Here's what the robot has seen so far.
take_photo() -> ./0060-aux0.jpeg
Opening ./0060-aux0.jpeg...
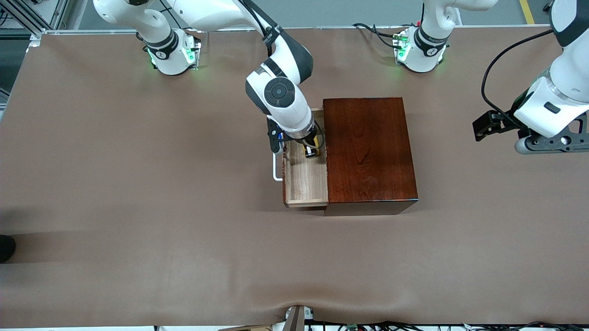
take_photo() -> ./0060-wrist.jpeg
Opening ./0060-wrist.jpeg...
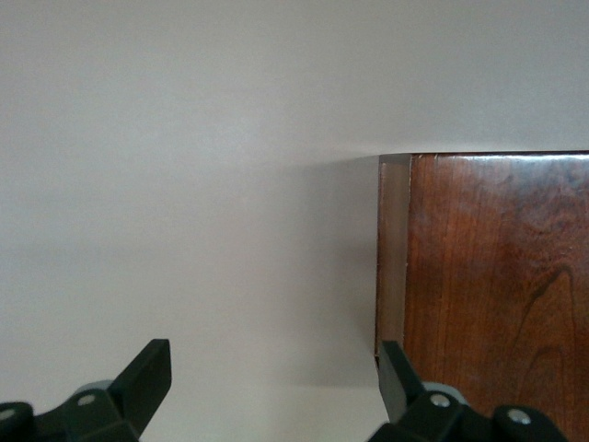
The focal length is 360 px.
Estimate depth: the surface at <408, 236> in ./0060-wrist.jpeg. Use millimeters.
365
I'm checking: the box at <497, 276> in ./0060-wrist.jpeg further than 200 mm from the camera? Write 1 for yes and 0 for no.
1
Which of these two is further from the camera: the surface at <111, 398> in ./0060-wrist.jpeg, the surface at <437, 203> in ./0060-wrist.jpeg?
surface at <437, 203> in ./0060-wrist.jpeg
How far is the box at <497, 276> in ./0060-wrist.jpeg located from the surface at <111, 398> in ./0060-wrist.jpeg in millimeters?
366
